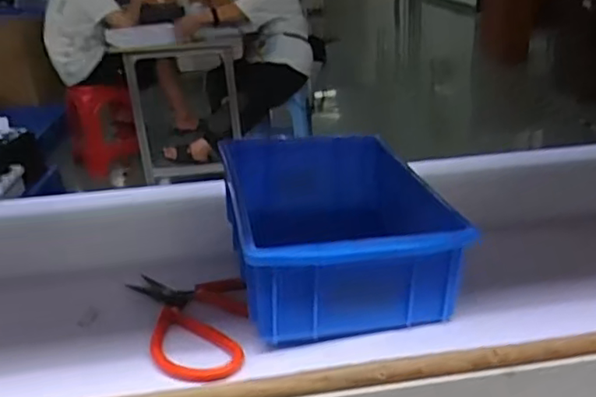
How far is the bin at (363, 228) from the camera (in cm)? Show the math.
Edge pixels: (233, 236), (477, 236)
Real size ≈ 16.8 cm
Size in pixels = 477 − 233 = 244 px
Focal length ≈ 610 px
Distance = focal length × real size / size in pixels = 610 × 16.8 / 244 = 42.0 cm
